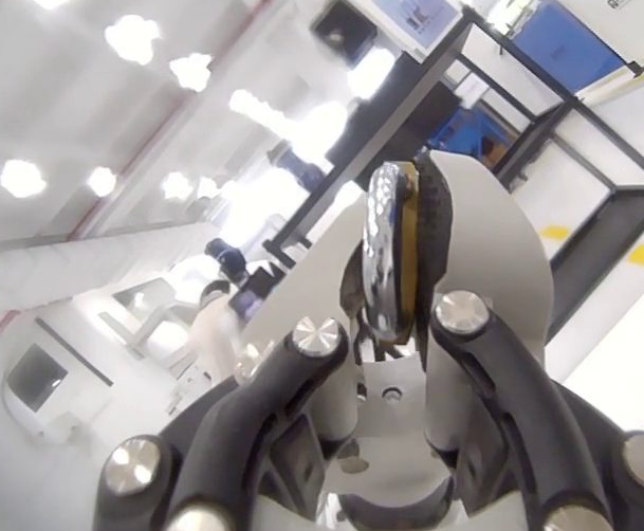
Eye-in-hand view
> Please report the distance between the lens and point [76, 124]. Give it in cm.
~497.5 centimeters.
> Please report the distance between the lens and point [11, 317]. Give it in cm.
~591.2 centimeters.
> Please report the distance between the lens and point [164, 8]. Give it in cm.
~457.2 centimeters.
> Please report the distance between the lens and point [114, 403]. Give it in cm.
~595.6 centimeters.
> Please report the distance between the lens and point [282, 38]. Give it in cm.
~554.7 centimeters.
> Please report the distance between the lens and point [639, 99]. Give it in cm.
~301.9 centimeters.
